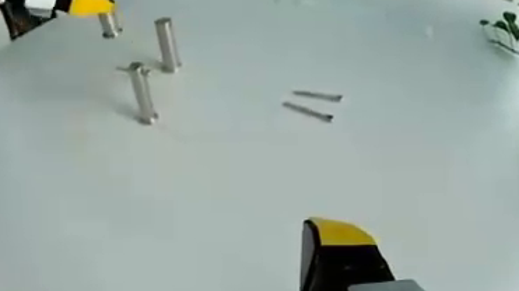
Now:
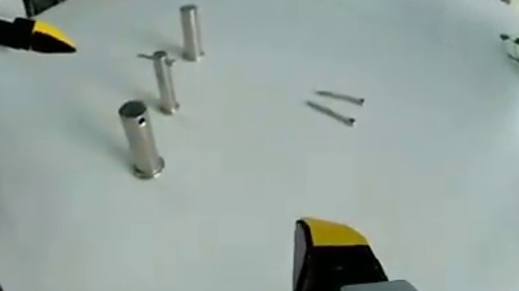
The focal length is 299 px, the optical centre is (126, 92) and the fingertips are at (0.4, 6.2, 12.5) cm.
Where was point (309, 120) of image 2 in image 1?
[288, 120]
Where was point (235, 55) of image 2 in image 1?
[213, 62]
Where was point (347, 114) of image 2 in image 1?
[325, 111]
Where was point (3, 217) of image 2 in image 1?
out of view
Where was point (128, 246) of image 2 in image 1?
[115, 249]
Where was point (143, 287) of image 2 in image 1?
[132, 288]
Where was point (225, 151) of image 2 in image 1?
[206, 155]
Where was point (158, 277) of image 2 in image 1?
[147, 278]
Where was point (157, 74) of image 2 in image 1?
[134, 85]
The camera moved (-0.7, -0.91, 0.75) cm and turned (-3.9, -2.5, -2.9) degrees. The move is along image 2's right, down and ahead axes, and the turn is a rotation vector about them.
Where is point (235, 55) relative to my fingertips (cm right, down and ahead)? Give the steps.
In image 1: (213, 62)
Lens distortion: small
Corrected for the turn = (213, 62) rotated by (3.9, 2.5, 2.9) degrees = (230, 46)
Disparity in y = 46 − 55 = -9 px, too small to triangulate
Depth by eye ≈ 33.4 cm
Right of the camera ≈ 12.9 cm
Down from the camera ≈ -4.4 cm
Offset = (right, down, depth) − fingertips = (12.9, -4.4, 33.4) − (0.4, 6.2, 12.5) = (12.5, -10.6, 20.9) cm
Is that point where the fingertips would close? no
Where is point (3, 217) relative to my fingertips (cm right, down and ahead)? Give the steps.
In image 1: out of view, so can't triangulate
Depth by eye ≈ 22.2 cm
Right of the camera ≈ -10.4 cm
Down from the camera ≈ 10.6 cm
Offset = (right, down, depth) − fingertips = (-10.4, 10.6, 22.2) − (0.4, 6.2, 12.5) = (-10.8, 4.4, 9.7) cm
Is that point where the fingertips would close? no
